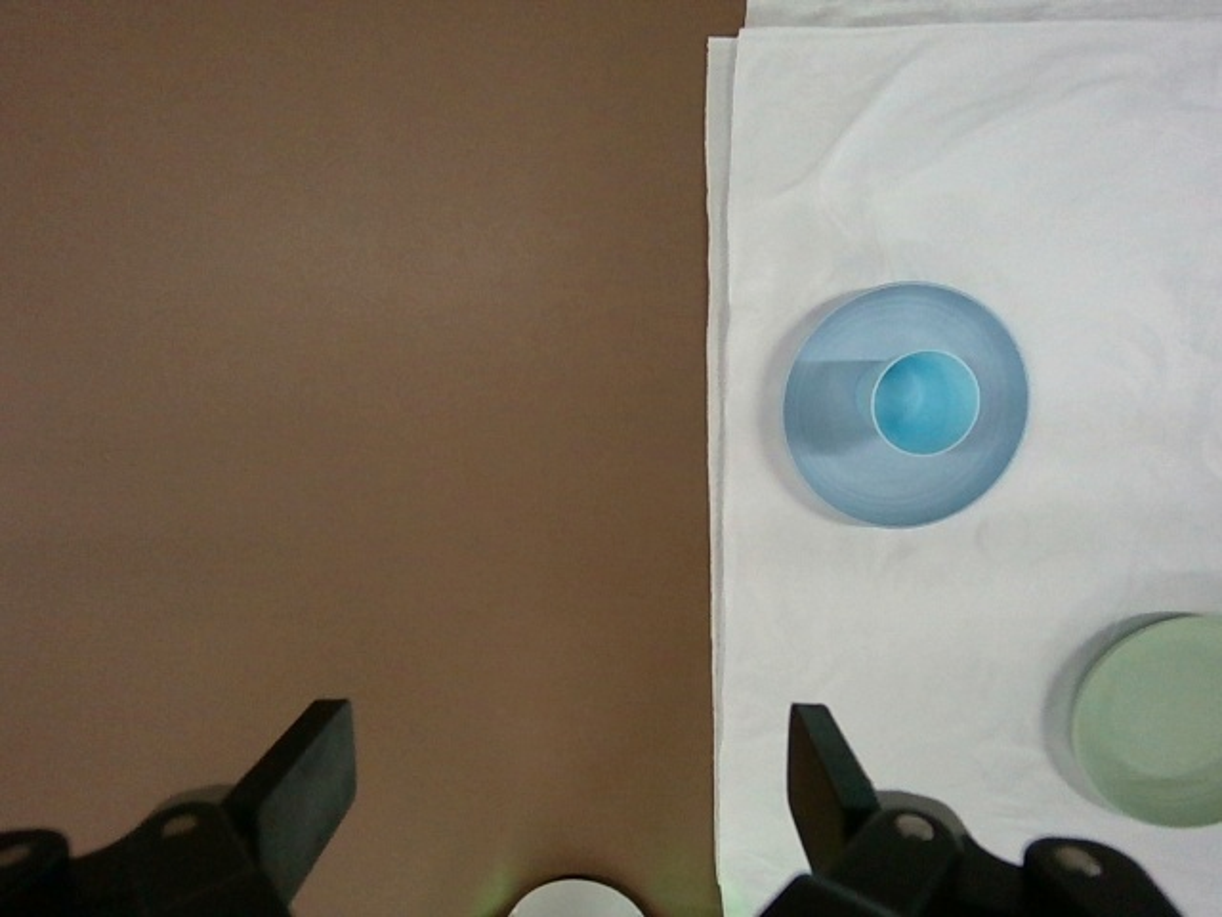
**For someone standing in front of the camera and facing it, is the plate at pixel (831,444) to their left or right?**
left

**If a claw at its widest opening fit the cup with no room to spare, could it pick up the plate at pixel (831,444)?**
no

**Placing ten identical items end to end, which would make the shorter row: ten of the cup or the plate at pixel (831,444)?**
the cup

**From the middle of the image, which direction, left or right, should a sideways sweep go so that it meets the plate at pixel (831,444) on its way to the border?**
right

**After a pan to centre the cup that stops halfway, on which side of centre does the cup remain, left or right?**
right

